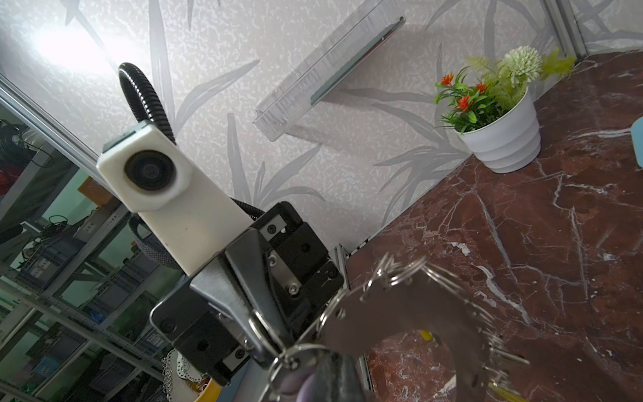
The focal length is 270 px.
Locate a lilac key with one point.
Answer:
[303,394]

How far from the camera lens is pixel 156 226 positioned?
0.536 feet

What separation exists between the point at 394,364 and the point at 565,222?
31.4 cm

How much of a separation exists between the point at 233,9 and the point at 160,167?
60.0 centimetres

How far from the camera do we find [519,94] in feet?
1.526

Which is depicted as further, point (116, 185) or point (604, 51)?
point (604, 51)

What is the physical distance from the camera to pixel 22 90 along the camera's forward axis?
64.9 centimetres

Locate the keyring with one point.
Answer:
[417, 309]

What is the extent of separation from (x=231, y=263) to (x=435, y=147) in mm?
698

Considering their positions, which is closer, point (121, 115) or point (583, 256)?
point (583, 256)

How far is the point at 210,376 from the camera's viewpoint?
17.2 centimetres

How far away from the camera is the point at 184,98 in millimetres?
668

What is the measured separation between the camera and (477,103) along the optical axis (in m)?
0.474

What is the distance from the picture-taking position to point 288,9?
613 mm

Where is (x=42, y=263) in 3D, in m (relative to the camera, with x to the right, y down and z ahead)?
(-2.011, 0.421, 2.059)

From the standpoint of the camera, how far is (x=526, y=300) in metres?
0.341

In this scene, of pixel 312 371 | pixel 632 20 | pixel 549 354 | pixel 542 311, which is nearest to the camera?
pixel 312 371

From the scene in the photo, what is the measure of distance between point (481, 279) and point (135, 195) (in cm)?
44.3

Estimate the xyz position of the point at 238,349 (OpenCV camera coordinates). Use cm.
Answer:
(-5.3, 9.0, 17.7)
